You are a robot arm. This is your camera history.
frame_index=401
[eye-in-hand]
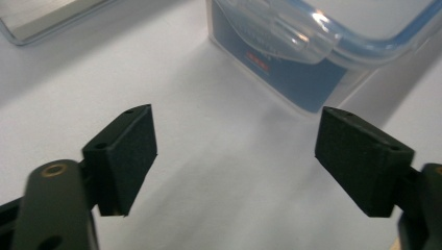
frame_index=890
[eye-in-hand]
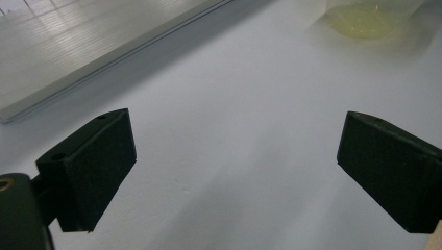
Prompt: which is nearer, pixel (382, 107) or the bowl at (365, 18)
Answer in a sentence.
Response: Pixel (382, 107) is closer.

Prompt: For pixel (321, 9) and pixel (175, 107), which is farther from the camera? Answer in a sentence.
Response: The farther one is pixel (321, 9).

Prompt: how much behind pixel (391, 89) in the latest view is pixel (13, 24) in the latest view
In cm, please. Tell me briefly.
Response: by 4.4 cm

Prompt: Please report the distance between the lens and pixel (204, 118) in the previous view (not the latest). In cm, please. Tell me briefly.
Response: Estimated at 14.8 cm.

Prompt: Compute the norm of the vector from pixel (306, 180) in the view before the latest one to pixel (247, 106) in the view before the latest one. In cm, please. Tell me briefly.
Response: Around 5.9 cm.

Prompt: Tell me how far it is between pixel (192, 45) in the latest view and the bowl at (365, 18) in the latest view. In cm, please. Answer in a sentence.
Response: My estimate is 20.4 cm.

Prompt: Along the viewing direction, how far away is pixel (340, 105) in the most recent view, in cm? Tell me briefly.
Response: About 18.8 cm from the camera.

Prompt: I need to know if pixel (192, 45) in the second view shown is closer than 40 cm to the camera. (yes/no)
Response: Yes

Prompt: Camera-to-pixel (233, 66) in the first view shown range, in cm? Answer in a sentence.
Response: I'd estimate 16.9 cm.

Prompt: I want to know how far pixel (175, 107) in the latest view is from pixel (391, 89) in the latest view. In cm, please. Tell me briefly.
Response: Estimated: 19.0 cm.

